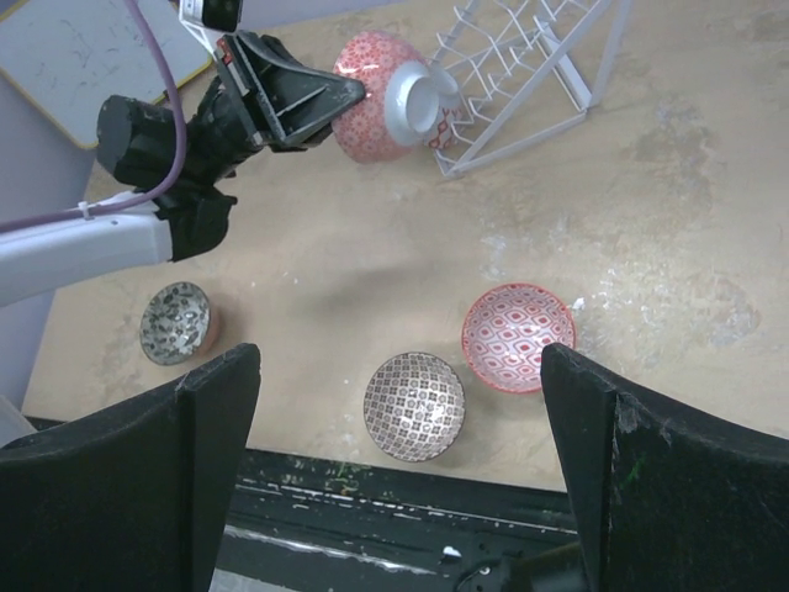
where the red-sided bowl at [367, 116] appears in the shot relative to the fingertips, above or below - above
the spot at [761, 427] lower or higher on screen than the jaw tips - lower
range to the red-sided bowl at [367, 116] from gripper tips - 30.6 cm
